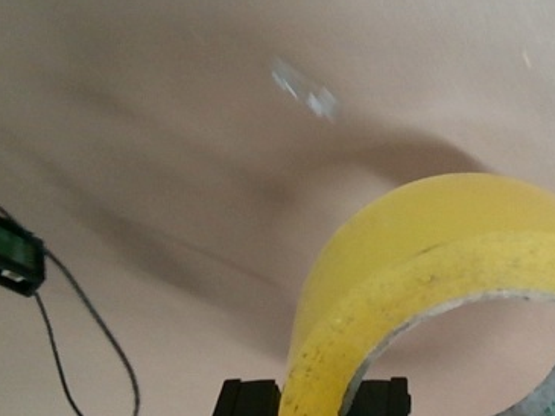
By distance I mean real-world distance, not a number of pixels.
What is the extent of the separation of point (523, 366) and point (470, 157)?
10.8 centimetres

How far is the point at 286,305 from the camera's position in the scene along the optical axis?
264 millimetres

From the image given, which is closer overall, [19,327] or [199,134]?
[199,134]

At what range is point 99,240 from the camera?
10.24 inches

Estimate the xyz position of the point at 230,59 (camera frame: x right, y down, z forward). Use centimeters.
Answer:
(-1.7, -5.6, 22.7)

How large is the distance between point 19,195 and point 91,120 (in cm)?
4.6

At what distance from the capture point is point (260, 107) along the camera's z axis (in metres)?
0.233

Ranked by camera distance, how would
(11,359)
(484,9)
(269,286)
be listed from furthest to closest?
1. (11,359)
2. (269,286)
3. (484,9)

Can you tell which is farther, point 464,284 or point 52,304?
point 52,304

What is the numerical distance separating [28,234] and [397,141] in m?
0.154

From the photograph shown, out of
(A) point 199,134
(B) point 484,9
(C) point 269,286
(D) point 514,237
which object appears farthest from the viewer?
(C) point 269,286

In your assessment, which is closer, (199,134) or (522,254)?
(522,254)

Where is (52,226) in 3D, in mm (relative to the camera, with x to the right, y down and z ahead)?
(-93, 8, 259)

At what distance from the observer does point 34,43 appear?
231mm

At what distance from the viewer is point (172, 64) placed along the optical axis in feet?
0.754

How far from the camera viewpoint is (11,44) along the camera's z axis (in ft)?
0.762

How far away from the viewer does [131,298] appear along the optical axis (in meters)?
0.269

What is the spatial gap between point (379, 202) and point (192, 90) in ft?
0.342

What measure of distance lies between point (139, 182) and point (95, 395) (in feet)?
0.367

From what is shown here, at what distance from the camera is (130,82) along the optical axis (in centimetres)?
23.4

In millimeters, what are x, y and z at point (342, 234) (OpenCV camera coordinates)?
(18, 7, 159)

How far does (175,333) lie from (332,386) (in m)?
0.155

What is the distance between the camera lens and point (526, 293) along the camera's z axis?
0.120m
